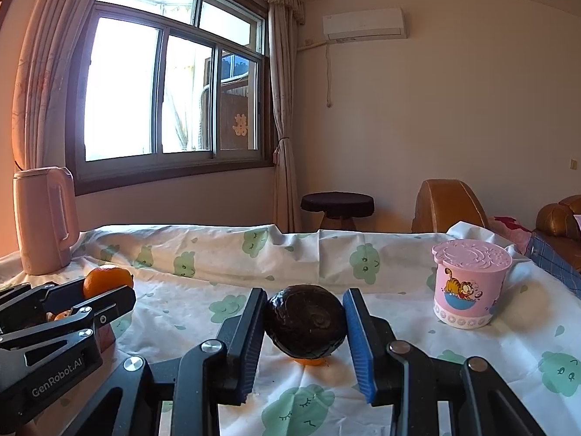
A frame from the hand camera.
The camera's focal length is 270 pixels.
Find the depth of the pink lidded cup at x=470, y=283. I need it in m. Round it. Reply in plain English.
The pink lidded cup at x=470, y=283 appears at a camera distance of 0.24m.
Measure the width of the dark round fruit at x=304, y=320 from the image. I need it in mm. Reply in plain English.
Width-wise, the dark round fruit at x=304, y=320 comes in at 35mm.
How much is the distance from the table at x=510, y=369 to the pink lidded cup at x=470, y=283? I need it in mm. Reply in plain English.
Taking depth into account, the table at x=510, y=369 and the pink lidded cup at x=470, y=283 are 106mm apart.
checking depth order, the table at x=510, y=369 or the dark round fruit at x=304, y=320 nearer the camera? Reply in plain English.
Looking at the table at x=510, y=369 and the dark round fruit at x=304, y=320, the camera sits closer to the dark round fruit.
